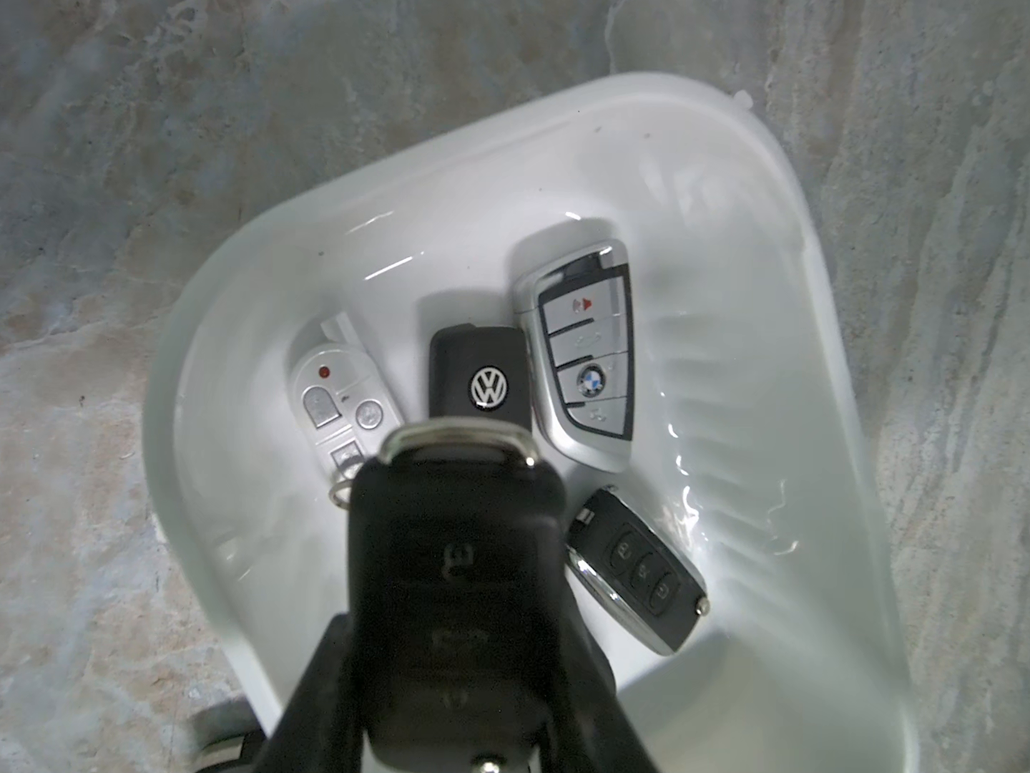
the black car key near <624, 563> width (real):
0.030 metres
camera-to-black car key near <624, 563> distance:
0.169 metres
